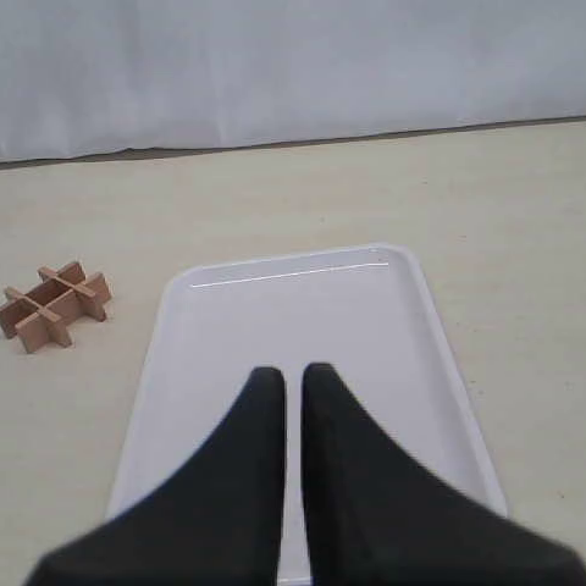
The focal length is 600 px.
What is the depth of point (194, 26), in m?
0.631
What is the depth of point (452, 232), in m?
0.498
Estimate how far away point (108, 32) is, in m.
0.646
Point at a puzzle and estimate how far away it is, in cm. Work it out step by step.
Position in the image: (39, 316)
Edges: (6, 335), (103, 278)
Apparent span = √((103 - 6)² + (335 - 278)²) = 113 px
Actual span ≈ 8.2 cm
Distance = focal length × actual span / apparent span = 600 × 8.2 / 113 = 43.5 cm
